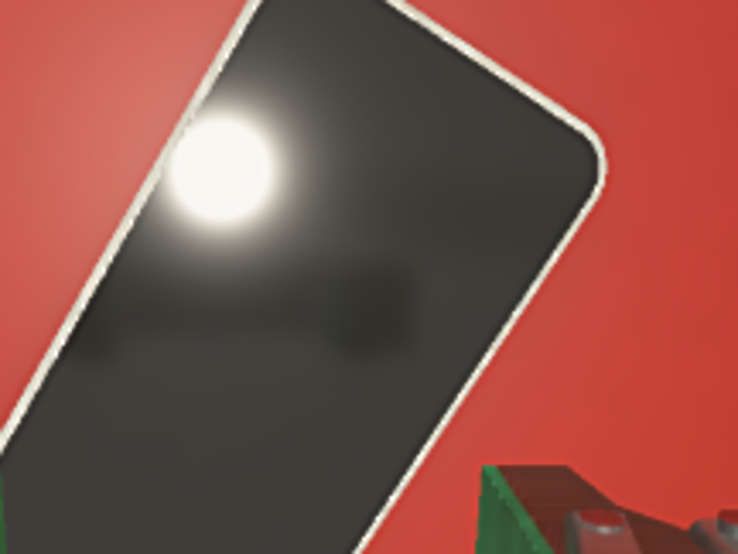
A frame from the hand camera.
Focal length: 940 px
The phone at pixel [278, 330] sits 0.185 m from the camera.
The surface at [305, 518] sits 0.192 m from the camera.
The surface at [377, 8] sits 0.178 m from the camera.
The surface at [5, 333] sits 0.184 m from the camera.
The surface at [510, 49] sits 0.192 m from the camera.
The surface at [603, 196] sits 0.200 m from the camera.
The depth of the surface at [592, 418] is 0.208 m.
